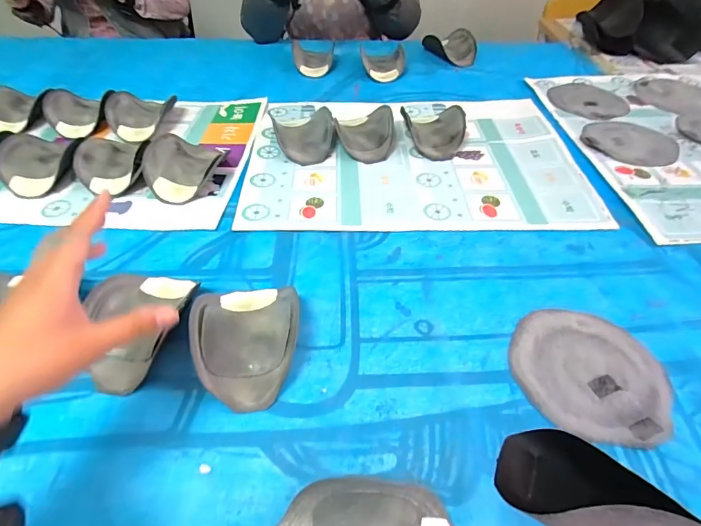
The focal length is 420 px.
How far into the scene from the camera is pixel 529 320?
1.575 feet

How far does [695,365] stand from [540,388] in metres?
0.173

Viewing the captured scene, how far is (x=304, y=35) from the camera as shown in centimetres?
123.3

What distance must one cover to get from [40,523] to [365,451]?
266mm

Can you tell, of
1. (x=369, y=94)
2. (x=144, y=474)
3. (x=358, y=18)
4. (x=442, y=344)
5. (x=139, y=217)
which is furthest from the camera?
(x=358, y=18)

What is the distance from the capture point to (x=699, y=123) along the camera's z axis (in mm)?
848

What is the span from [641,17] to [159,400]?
141.1cm

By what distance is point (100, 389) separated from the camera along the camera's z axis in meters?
0.407

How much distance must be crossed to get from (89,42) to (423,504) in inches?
55.27

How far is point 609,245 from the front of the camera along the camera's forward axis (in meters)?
0.571

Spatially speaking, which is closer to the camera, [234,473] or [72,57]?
[234,473]

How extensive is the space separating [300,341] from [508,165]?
482mm

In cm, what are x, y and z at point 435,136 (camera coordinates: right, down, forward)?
(15.3, -22.7, 75.4)

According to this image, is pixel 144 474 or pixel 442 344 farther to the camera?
pixel 442 344

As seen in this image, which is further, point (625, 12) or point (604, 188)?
point (625, 12)

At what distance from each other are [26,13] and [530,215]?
177.1 cm

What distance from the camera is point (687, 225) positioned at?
596 mm

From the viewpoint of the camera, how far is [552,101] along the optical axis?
91.0 cm

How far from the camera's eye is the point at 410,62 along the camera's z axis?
107.5 centimetres

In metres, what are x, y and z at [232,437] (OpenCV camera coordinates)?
(-0.109, 0.161, 0.382)

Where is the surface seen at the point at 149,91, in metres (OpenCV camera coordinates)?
(-0.461, -0.391, 0.947)

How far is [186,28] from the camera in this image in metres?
1.629

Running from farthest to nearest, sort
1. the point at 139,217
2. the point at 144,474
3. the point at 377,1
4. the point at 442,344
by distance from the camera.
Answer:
the point at 377,1, the point at 139,217, the point at 442,344, the point at 144,474
